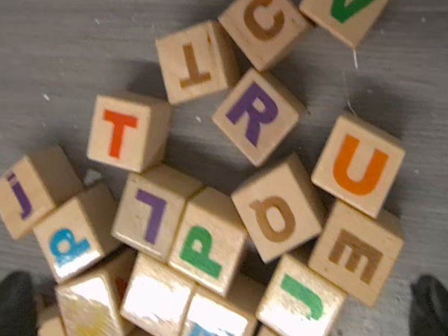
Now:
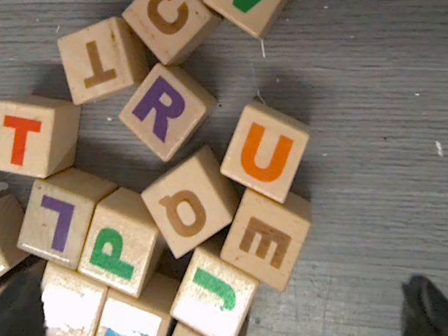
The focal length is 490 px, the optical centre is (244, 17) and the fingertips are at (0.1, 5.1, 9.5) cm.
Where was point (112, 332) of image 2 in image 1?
[199, 327]
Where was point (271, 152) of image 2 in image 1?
[365, 166]
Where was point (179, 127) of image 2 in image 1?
[272, 132]
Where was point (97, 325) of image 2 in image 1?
[185, 319]
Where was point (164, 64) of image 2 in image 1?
[258, 70]
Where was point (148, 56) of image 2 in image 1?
[242, 61]
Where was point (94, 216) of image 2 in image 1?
[185, 213]
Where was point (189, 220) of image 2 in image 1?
[278, 226]
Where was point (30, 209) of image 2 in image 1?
[124, 200]
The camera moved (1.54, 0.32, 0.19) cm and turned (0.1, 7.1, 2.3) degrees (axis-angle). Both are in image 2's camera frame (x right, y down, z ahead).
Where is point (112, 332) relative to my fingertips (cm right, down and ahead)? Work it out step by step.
Same point in image 1: (199, 327)
Lens distortion: small
With the camera's turn undone = (199, 327) rotated by (-0.1, -7.1, -2.3) degrees = (150, 337)
Parallax in x = 150 − 112 = 38 px
Pixels from centre = 150 − 244 = -94 px
Depth = (focal length × move right − pixels from centre × move ahead) / parallax = (490 × 1.54 − (-94) × 0.19) / 38 = (754.6 − (-17.86)) / 38 = 772.46 / 38 = 20.3 cm
Right of the camera ≈ -5.4 cm
Down from the camera ≈ 12.2 cm
From the fingertips = (right, down, depth) − fingertips = (-5.4, 12.2, 20.3) − (0.1, 5.1, 9.5) = (-5.5, 7.1, 10.8) cm
Would closing now pinch that exact spot? no
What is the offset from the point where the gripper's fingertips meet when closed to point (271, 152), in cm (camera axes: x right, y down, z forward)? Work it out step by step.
Same point in image 1: (365, 166)
Lens distortion: small
With the camera's turn undone = (365, 166) rotated by (-0.1, -7.1, -2.3) degrees = (308, 160)
Parallax in x = 308 − 271 = 37 px
Pixels from centre = 308 − 244 = 64 px
Depth = (focal length × move right − pixels from centre × move ahead) / parallax = (490 × 1.54 − 64 × 0.19) / 37 = (754.6 − 12.16) / 37 = 742.44 / 37 = 20.1 cm
Right of the camera ≈ 1.1 cm
Down from the camera ≈ 5.2 cm
From the fingertips = (right, down, depth) − fingertips = (1.1, 5.2, 20.1) − (0.1, 5.1, 9.5) = (1.0, 0.1, 10.6) cm
Would closing now pinch that exact spot? no
